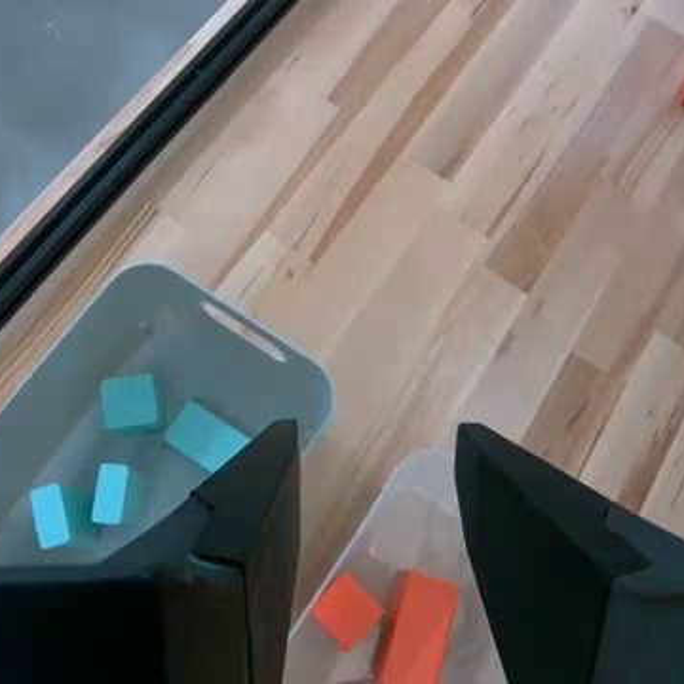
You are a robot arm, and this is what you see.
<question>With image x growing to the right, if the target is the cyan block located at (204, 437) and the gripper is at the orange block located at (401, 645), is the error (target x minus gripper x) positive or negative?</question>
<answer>negative</answer>
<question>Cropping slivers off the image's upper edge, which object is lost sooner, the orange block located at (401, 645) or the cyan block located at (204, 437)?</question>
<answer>the cyan block</answer>
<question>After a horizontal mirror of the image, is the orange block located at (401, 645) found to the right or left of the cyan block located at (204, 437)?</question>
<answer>left</answer>
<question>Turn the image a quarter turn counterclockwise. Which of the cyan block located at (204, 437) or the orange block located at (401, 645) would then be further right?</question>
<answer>the orange block</answer>
